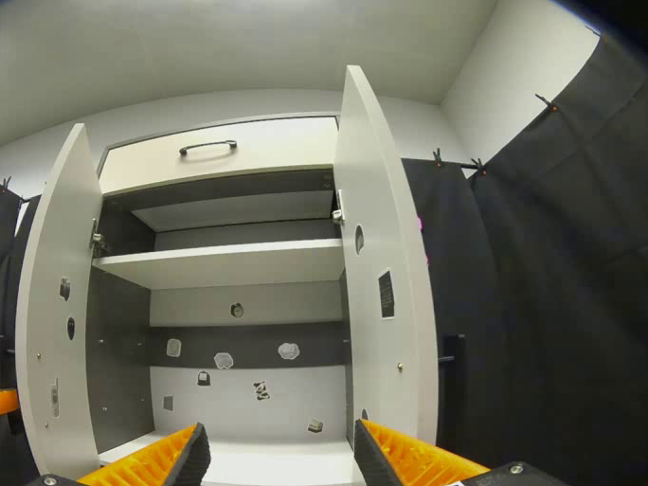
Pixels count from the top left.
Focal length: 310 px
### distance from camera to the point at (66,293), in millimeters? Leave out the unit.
355

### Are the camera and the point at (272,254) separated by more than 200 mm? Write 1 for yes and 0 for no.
1

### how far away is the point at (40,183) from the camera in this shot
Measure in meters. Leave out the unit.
1.191

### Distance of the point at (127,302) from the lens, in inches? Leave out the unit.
23.1

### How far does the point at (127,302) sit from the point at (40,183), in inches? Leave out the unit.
58.5

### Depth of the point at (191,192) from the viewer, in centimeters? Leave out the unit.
57.4

